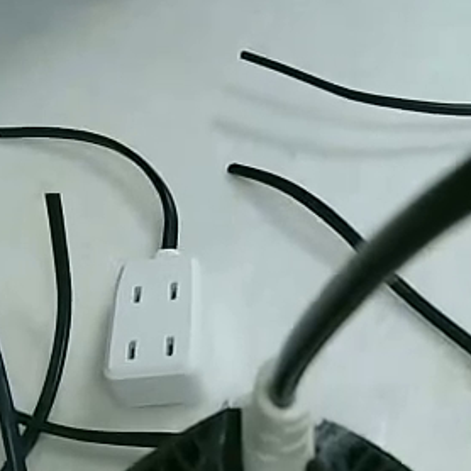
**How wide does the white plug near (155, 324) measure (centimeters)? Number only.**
2.8

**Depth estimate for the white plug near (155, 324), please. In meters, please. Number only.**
0.236

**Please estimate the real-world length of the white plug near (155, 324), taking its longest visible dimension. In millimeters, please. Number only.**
50

